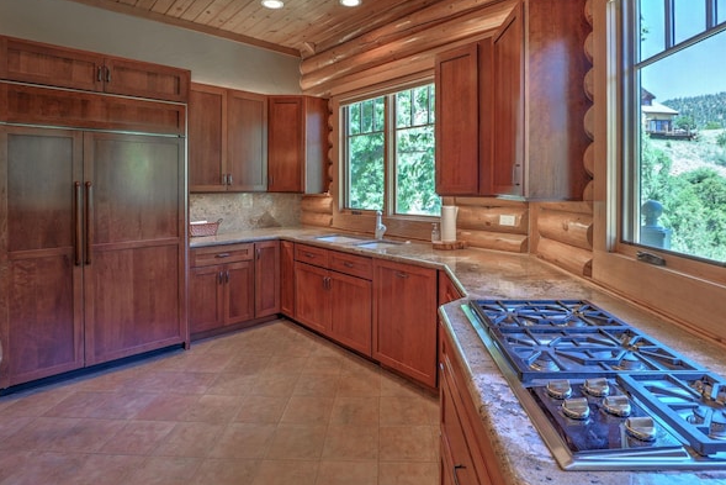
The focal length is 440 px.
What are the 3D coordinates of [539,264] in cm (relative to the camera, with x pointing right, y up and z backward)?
(109, -14, -270)

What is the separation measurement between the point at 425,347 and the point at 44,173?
2.75 m

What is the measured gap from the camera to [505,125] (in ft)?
7.98

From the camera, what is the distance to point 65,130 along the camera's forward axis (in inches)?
118

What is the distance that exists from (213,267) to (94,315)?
1018 millimetres

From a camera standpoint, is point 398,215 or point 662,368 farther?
point 398,215

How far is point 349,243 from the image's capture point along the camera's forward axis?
12.6 ft

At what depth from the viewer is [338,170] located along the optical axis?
475cm

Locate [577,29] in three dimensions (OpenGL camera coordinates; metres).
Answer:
(1.08, 1.07, -2.20)

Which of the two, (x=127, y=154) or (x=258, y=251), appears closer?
(x=127, y=154)

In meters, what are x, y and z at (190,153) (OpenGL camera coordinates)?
(-1.60, 0.82, -4.12)

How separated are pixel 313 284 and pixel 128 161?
1.77m

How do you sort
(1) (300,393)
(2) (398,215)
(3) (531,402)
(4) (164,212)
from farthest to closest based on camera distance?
1. (2) (398,215)
2. (4) (164,212)
3. (1) (300,393)
4. (3) (531,402)

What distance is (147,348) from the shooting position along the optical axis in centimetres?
351

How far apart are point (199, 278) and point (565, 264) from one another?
117 inches

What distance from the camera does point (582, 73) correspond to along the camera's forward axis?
7.27ft

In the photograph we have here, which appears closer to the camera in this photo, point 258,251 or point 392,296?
point 392,296

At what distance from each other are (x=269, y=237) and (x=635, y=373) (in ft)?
12.1

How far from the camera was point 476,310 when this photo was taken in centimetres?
161

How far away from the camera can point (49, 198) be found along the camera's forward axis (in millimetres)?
2964

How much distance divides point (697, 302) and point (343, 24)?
4026 mm

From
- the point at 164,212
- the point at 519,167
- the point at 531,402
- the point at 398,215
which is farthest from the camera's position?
the point at 398,215

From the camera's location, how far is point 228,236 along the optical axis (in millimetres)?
4401
